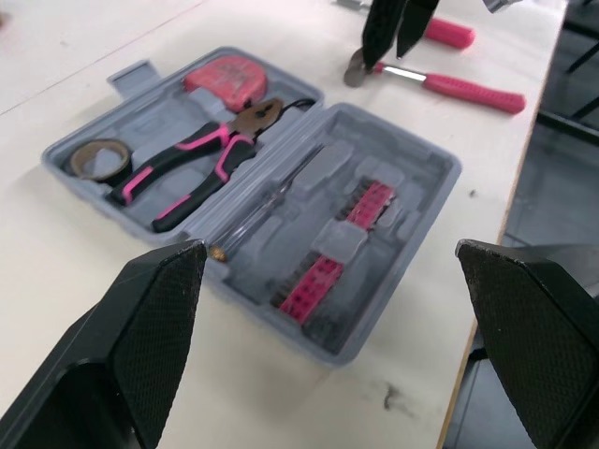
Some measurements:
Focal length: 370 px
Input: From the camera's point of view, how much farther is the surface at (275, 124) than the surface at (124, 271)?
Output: 22.4 centimetres
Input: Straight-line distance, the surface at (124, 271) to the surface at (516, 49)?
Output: 53.3 centimetres
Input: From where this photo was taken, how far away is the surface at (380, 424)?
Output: 19.2 centimetres
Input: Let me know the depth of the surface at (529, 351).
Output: 7.2 centimetres
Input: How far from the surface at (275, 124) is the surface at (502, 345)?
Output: 24.9 centimetres
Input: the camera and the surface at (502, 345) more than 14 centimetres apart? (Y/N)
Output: N
